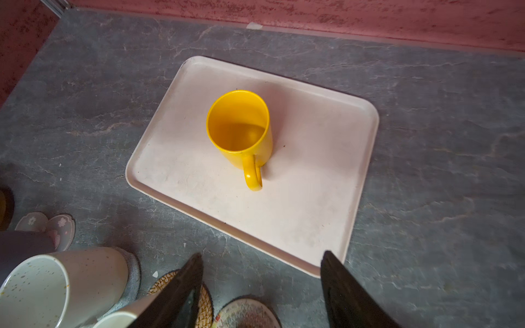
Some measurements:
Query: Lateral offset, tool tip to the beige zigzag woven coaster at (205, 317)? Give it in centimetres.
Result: left: 7.4
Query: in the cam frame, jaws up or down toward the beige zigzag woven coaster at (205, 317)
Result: down
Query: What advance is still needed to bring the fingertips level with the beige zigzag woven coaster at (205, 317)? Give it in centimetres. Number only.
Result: 7.6
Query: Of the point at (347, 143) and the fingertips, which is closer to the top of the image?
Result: the point at (347, 143)
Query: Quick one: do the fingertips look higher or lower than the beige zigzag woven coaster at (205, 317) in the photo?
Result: higher
